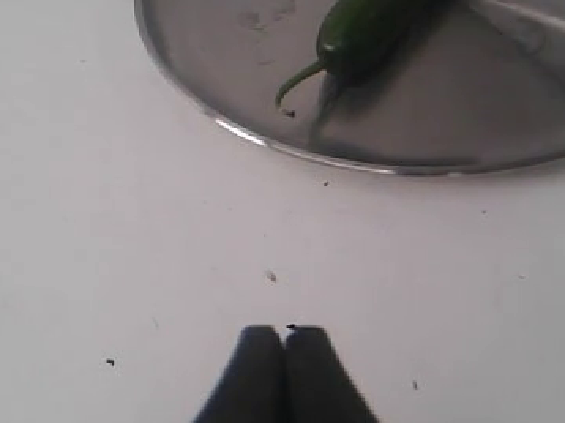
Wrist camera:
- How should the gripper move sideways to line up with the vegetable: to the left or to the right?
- right
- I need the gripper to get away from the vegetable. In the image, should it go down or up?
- down
